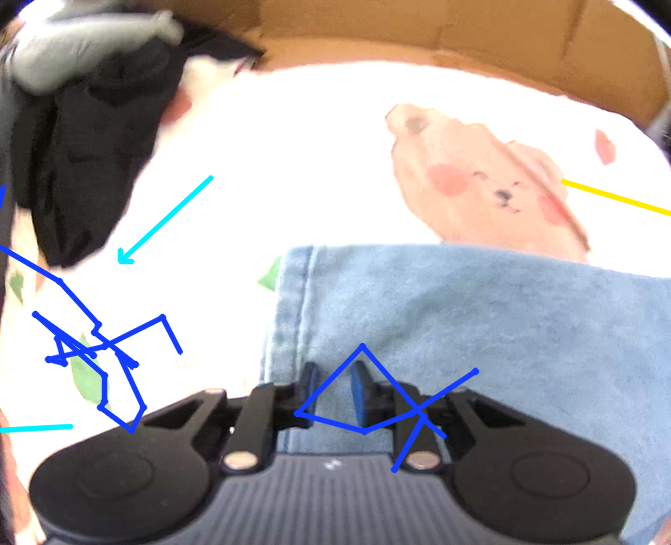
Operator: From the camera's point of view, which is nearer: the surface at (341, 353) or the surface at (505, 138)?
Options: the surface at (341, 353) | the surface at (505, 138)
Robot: the surface at (341, 353)
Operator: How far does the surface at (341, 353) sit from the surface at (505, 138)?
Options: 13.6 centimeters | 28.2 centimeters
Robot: 28.2 centimeters
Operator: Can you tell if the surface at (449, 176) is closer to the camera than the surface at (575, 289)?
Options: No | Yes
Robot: No
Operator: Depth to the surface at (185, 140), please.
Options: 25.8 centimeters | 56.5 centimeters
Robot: 25.8 centimeters
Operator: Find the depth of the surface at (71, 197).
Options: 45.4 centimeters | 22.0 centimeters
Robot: 22.0 centimeters
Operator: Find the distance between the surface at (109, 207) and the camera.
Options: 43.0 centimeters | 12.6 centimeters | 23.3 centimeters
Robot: 23.3 centimeters
